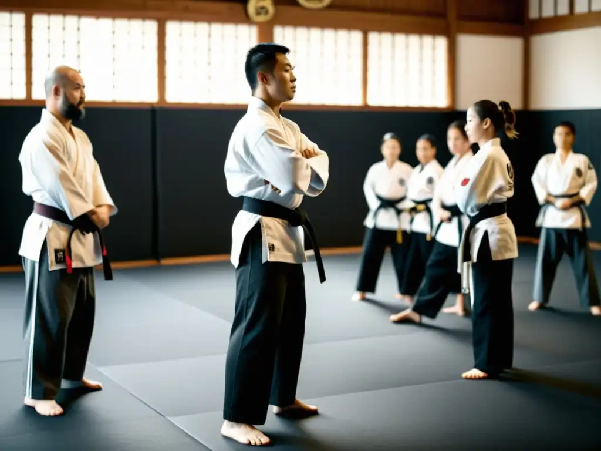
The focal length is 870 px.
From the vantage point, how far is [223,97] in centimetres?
812

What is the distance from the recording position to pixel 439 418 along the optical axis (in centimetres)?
345

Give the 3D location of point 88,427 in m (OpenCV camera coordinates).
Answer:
(-0.81, 0.77, 3.32)

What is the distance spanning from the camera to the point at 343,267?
7.66 m

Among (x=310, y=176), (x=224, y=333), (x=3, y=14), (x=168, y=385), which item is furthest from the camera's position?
(x=3, y=14)

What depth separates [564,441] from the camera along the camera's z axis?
3.19 m

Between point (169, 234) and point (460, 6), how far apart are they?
3.98m

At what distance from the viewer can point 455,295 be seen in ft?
20.6

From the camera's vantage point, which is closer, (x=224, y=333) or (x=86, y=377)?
(x=86, y=377)

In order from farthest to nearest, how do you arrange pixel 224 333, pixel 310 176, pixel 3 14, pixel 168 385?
1. pixel 3 14
2. pixel 224 333
3. pixel 168 385
4. pixel 310 176

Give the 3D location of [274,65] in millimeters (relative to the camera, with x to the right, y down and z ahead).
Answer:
(-94, -574, 3113)

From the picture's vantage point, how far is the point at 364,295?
242 inches

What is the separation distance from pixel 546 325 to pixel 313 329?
4.70ft

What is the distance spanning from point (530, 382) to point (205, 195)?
4585 millimetres

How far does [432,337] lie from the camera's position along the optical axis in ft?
16.3

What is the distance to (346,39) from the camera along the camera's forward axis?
342 inches

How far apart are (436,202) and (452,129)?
1.52 feet

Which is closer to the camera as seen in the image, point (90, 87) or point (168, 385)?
point (168, 385)

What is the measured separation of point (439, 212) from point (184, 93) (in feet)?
11.6

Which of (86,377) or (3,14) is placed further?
(3,14)

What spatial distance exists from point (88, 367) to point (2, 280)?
2.90 meters

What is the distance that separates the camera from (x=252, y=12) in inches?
316

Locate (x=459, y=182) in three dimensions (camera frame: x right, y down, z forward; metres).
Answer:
(0.76, -0.21, 4.14)
